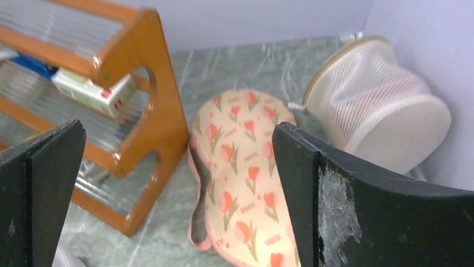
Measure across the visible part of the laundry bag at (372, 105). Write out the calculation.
Real size: about 20.1 cm
Edge pixels: (328, 58), (422, 160)
Apparent size = sqrt((422 - 328)^2 + (160 - 58)^2) = 139 px
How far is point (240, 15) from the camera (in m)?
0.675
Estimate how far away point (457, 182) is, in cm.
45.8
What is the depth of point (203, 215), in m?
0.504
